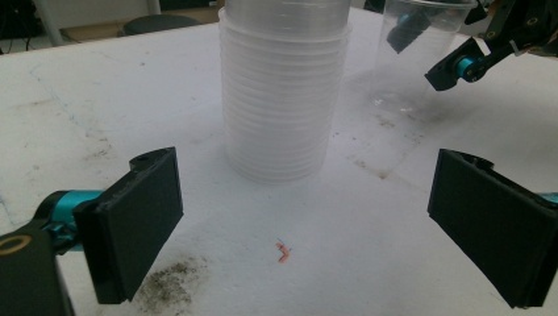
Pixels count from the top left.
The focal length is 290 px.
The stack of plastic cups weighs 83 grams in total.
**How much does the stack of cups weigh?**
83 grams

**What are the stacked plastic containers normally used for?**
Holding drinks

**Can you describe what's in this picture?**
A robot gripper's two jaws are open in front of a stack of translucent plastic cups on a smudged white table, with another gripper near a clear cup behind.

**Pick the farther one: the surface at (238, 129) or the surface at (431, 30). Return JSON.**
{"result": "surface at (431, 30)"}

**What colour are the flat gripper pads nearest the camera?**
Black

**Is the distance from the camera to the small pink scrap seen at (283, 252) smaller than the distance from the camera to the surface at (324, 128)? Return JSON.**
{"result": true}

